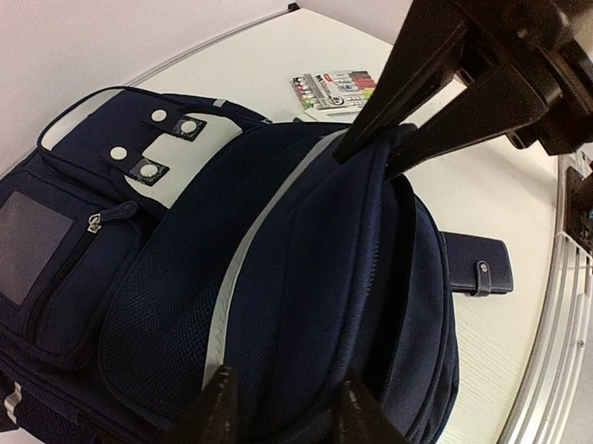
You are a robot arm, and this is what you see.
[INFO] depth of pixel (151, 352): 13.7 centimetres
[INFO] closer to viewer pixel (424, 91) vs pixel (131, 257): pixel (424, 91)
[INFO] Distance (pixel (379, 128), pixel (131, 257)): 16.4 centimetres
